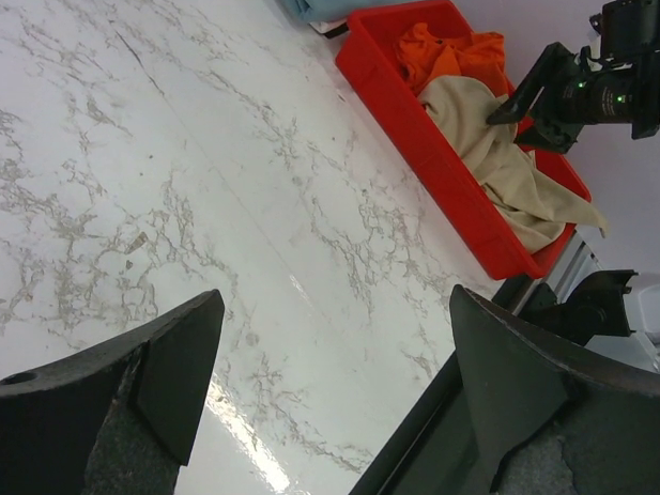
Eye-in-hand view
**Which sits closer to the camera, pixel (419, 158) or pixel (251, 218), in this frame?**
pixel (251, 218)

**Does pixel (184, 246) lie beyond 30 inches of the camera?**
no

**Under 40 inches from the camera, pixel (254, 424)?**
yes

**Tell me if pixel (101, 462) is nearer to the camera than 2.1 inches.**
no

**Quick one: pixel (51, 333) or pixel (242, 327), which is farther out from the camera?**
pixel (242, 327)

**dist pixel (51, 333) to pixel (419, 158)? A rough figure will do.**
19 inches

